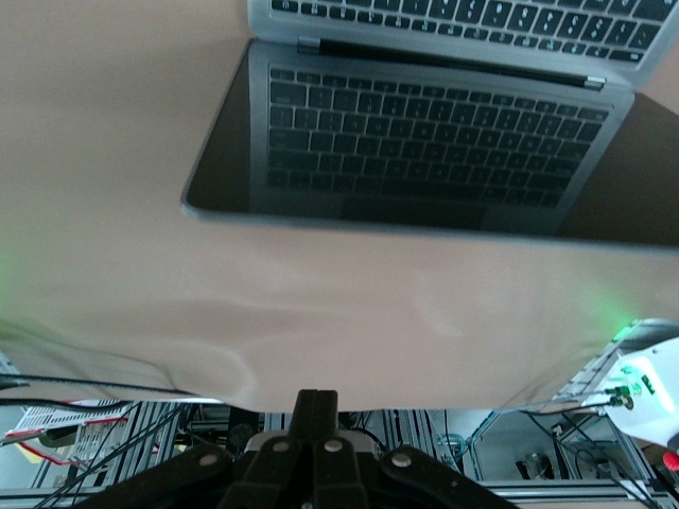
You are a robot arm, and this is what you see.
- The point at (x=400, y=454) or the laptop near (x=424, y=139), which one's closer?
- Going with the point at (x=400, y=454).
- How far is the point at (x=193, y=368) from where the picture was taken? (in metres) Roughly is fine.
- 0.56 m.
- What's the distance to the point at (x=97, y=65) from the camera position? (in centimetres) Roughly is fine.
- I'd estimate 29 cm.
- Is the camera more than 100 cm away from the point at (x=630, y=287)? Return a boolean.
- false
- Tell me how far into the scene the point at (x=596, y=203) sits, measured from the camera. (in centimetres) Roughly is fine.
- 24 cm, roughly.
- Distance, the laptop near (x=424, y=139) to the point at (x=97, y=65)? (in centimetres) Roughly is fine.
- approx 24 cm
